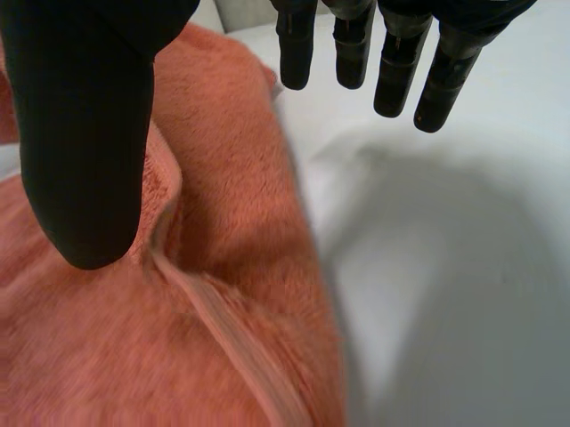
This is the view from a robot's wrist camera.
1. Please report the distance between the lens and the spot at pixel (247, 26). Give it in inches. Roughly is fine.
34in
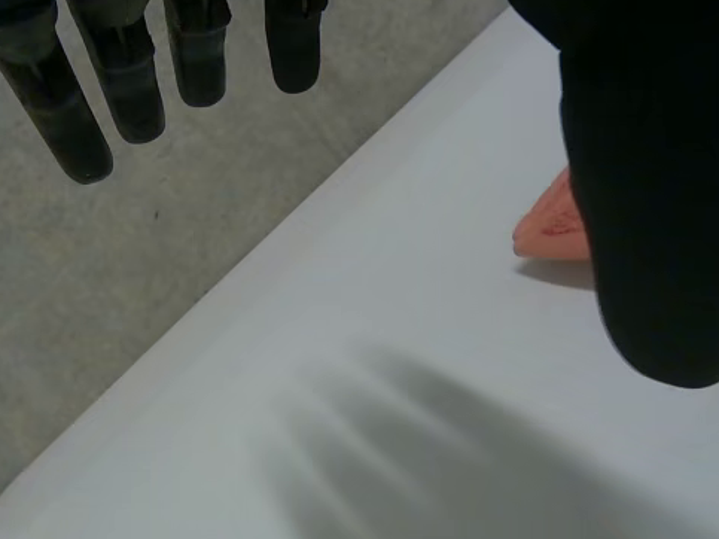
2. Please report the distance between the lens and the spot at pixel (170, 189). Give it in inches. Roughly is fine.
25in
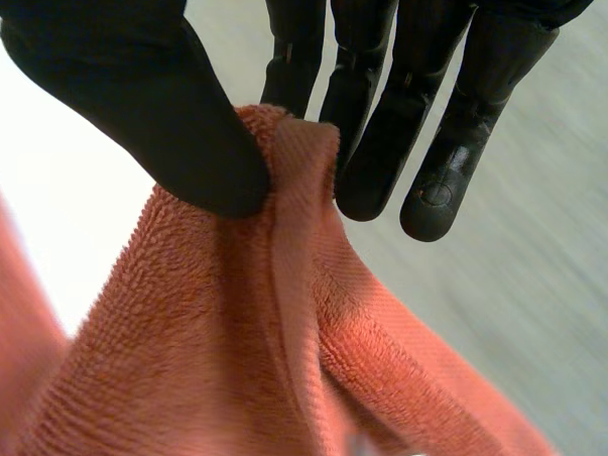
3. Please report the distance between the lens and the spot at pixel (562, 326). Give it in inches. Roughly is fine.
19in
